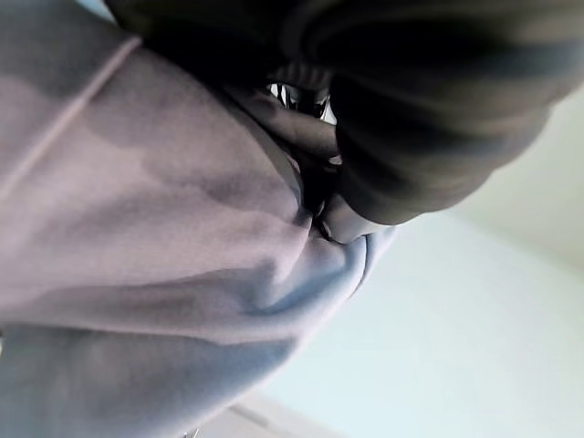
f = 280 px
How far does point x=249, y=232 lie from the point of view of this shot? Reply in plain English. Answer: 7.8 centimeters.
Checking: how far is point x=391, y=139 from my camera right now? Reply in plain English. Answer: Depth: 6.5 centimeters.
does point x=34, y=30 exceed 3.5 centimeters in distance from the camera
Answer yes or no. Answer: Yes
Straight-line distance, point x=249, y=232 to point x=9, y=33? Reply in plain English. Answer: About 6.9 centimeters.
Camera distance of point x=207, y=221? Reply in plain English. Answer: Close to 7.8 centimeters.
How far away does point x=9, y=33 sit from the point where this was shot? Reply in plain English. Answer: Maybe 6.1 centimeters.
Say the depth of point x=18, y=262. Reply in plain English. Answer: Estimated at 6.4 centimeters.
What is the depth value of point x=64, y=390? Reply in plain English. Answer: Roughly 7.1 centimeters from the viewpoint.
